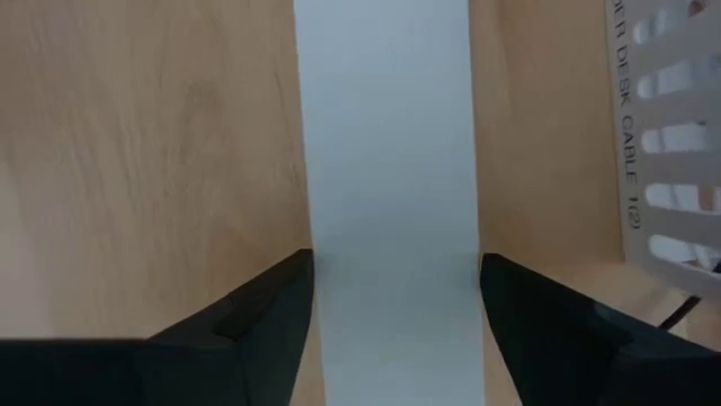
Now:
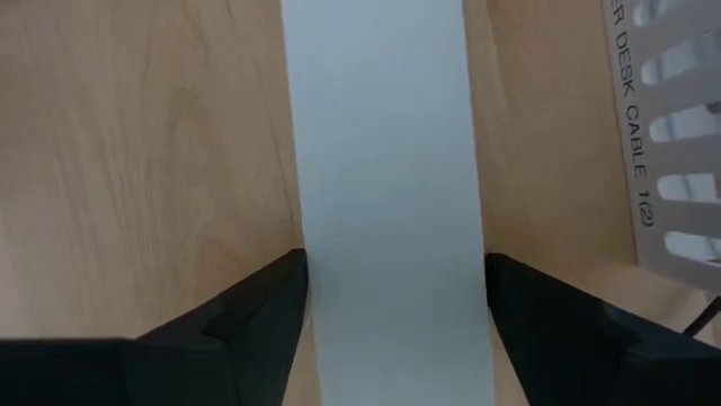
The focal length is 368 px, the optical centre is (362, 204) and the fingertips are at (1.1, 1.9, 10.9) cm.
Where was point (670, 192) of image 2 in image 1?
[657, 199]
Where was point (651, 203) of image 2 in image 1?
[639, 208]
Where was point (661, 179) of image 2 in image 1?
[650, 187]
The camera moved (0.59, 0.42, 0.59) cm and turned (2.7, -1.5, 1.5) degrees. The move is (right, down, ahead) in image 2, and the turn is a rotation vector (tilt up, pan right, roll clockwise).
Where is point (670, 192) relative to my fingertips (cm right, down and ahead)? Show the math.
In image 1: (657, 199)
Lens distortion: small
With the camera's turn undone = (657, 199) rotated by (-2.7, 1.5, -1.5) degrees = (673, 208)
Parallax in y = 208 − 192 = 16 px
Pixels from centre = 208 − 204 = 4 px
Depth = (focal length × move down − pixels from centre × move ahead) ÷ parallax = (368 × 0.42 − 4 × 0.59) ÷ 16 = (154.56 − 2.36) ÷ 16 = 152.2 ÷ 16 = 9.5 cm
Right of the camera = (x − centre x) × depth ÷ focal length = (670 − 362) × 9.5 ÷ 368 = 8.0 cm
Down from the camera = (y − centre y) × depth ÷ focal length = (192 − 204) × 9.5 ÷ 368 = -0.3 cm
From the fingertips = (right, down, depth) − fingertips = (8.0, -0.3, 9.5) − (1.1, 1.9, 10.9) = (6.9, -2.2, -1.4) cm
Would the fingertips close on that exact spot? no
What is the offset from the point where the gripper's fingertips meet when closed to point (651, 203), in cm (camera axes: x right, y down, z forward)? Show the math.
In image 1: (639, 208)
Lens distortion: small
With the camera's turn undone = (639, 208) rotated by (-2.7, 1.5, -1.5) degrees = (655, 218)
Parallax in y = 218 − 203 = 15 px
Pixels from centre = 218 − 204 = 14 px
Depth = (focal length × move down − pixels from centre × move ahead) ÷ parallax = (368 × 0.42 − 14 × 0.59) ÷ 15 = (154.56 − 8.26) ÷ 15 = 146.3 ÷ 15 = 9.8 cm
Right of the camera = (x − centre x) × depth ÷ focal length = (651 − 362) × 9.8 ÷ 368 = 7.7 cm
Down from the camera = (y − centre y) × depth ÷ focal length = (203 − 204) × 9.8 ÷ 368 = 0.0 cm
From the fingertips = (right, down, depth) − fingertips = (7.7, 0.0, 9.8) − (1.1, 1.9, 10.9) = (6.6, -1.9, -1.1) cm
Would the fingertips close on that exact spot? no
